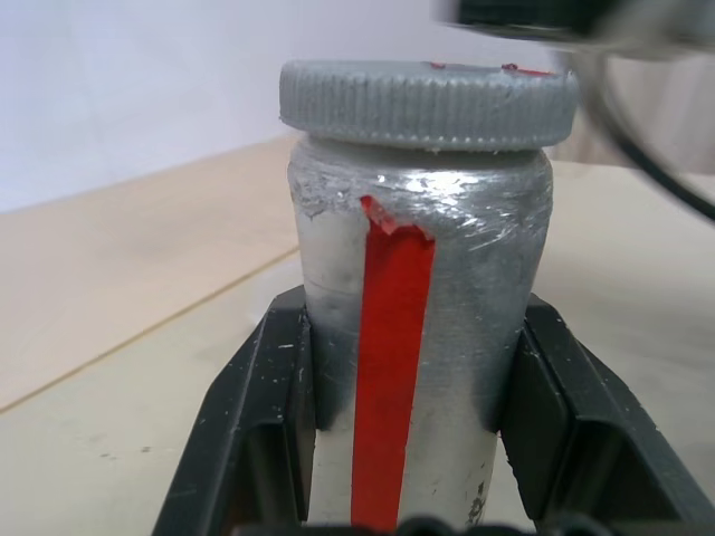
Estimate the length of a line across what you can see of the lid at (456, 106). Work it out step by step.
Physical size ≈ 4.2 cm
Edges: (280, 101), (574, 110)
Apparent size = √((574 − 280)² + (110 − 101)²) = 294 px
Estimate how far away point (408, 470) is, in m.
0.077
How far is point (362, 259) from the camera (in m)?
0.064
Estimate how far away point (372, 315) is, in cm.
6.2
